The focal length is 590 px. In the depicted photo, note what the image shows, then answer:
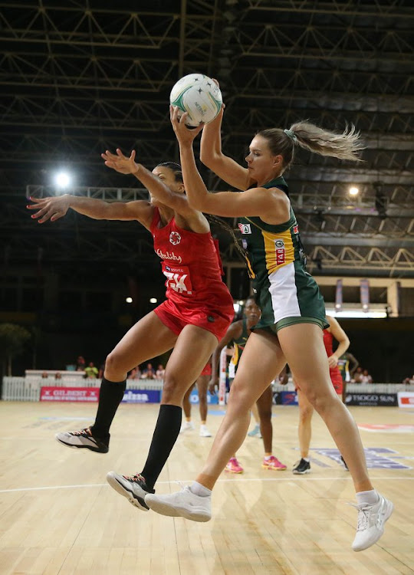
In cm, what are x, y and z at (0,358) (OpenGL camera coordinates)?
(-850, -292, -2442)

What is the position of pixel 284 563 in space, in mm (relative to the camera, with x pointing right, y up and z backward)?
(427, -1518, -3260)

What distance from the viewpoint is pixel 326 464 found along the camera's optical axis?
7.07 m

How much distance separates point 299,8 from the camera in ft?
50.7

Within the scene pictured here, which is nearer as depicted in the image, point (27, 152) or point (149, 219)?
point (149, 219)

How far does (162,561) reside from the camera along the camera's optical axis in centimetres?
328

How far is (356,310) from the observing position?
28.6m

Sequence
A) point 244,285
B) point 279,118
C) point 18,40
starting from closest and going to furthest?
point 18,40
point 279,118
point 244,285

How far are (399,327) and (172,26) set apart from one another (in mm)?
18742

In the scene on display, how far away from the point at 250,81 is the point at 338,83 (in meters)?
3.21

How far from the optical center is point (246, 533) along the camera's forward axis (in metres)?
3.89

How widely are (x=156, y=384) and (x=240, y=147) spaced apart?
9034 mm

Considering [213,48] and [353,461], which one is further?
[213,48]

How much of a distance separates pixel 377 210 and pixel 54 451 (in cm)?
1699

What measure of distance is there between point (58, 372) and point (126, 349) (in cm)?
1868

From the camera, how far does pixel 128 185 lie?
78.2 ft

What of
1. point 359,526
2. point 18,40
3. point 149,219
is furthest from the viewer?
point 18,40

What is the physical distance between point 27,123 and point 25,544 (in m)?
18.3

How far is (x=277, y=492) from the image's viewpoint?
17.5 feet

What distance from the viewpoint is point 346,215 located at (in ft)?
84.6

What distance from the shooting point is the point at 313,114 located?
2025 cm

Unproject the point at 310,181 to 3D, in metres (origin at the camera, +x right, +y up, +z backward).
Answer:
(4.15, 4.24, -23.69)

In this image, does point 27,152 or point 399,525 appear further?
point 27,152
